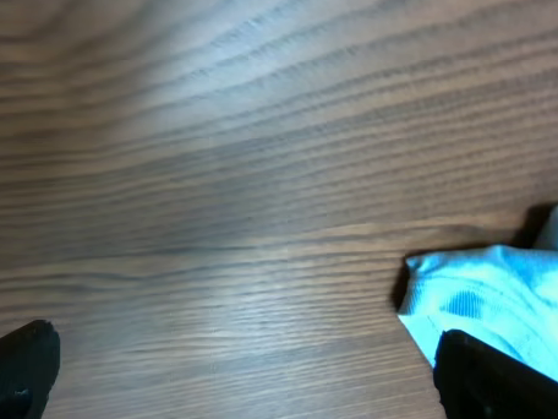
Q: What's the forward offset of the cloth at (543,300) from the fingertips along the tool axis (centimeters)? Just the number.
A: 12.3
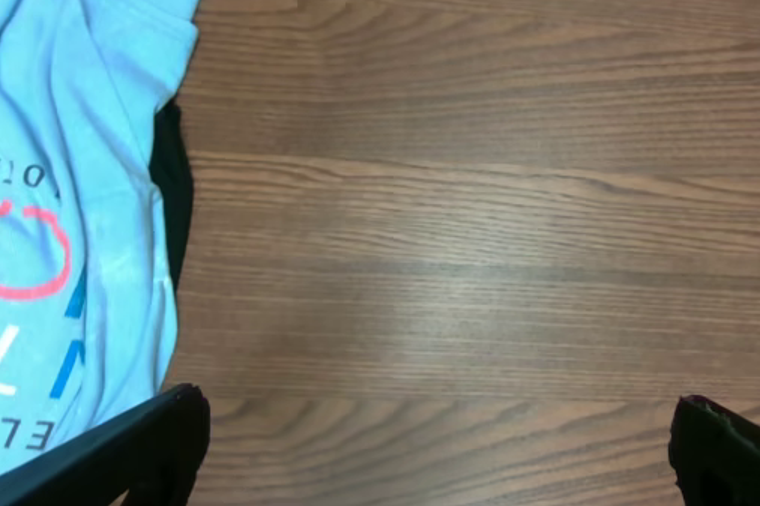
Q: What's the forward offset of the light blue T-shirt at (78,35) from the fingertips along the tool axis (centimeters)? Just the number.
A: 25.7
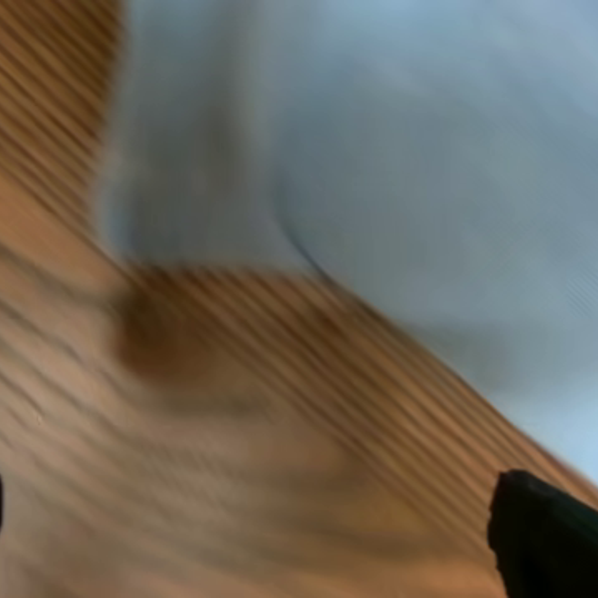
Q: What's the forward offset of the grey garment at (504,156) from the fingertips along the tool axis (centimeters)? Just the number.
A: 4.5
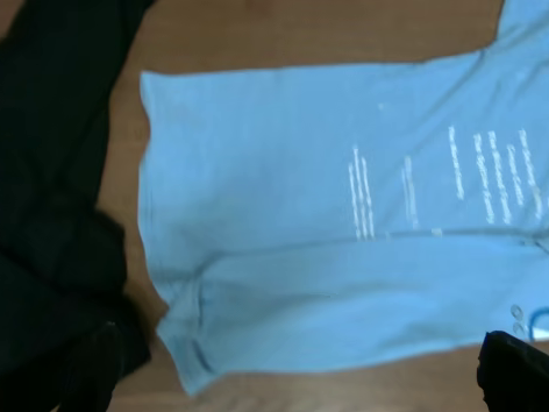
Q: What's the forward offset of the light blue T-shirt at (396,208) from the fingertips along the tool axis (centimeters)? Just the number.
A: 33.9
